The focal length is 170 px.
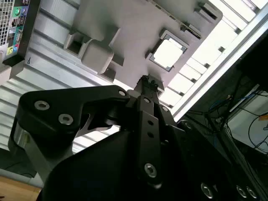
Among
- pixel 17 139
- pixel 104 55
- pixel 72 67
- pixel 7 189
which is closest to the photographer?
pixel 17 139

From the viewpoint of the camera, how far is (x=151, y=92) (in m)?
0.157

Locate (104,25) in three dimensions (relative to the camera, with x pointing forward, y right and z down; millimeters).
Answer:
(296, -51, -132)

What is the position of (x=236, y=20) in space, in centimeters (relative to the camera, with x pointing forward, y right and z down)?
(29.3, 18.5, -14.1)

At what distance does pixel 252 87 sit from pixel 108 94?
3.989ft

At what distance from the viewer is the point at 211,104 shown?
54.30 inches

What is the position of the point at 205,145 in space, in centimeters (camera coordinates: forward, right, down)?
(10.3, 4.5, 2.9)

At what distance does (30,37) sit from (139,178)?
33.4 centimetres

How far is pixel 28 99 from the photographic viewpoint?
0.077 metres

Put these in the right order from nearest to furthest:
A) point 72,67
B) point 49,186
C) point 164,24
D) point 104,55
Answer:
point 49,186
point 104,55
point 164,24
point 72,67

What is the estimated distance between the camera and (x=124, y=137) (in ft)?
0.277

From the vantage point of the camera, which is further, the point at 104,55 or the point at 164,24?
the point at 164,24

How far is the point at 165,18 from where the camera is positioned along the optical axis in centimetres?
28.7

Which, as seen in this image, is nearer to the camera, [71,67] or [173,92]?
[71,67]

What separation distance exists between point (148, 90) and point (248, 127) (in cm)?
152.0

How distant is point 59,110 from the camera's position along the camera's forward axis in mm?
80

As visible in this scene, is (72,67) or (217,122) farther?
(217,122)

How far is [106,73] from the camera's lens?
0.312 meters

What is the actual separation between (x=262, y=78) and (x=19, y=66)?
1241 mm

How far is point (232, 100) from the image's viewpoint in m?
1.171

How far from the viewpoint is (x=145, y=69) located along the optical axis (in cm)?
33.9

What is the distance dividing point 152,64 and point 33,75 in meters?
0.256

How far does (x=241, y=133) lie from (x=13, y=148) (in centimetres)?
163.4
